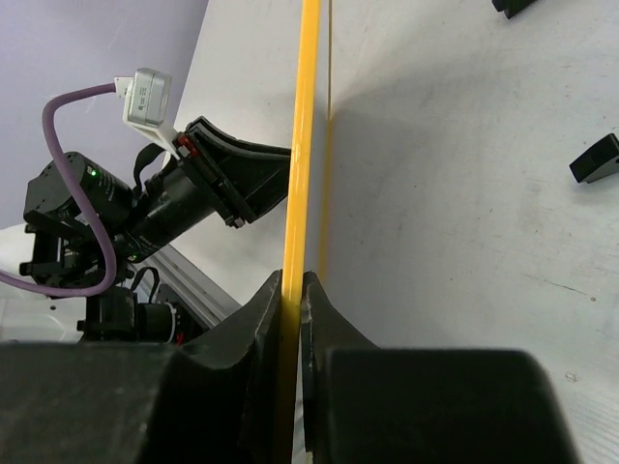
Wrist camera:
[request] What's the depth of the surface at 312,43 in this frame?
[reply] about 5.2 in
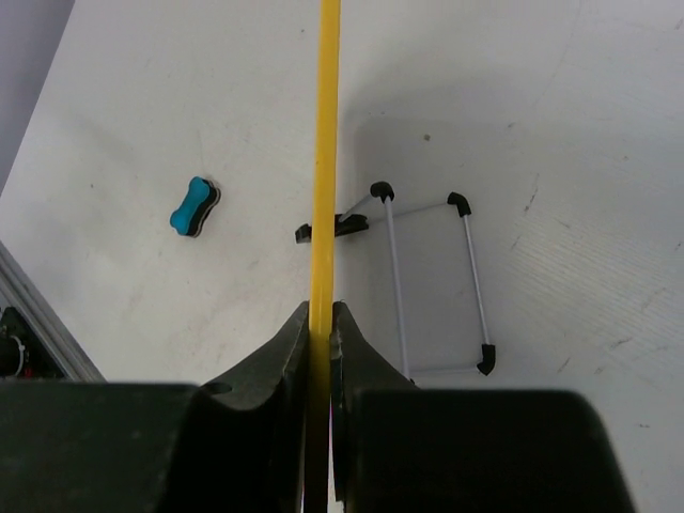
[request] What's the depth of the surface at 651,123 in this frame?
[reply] about 12.4 in
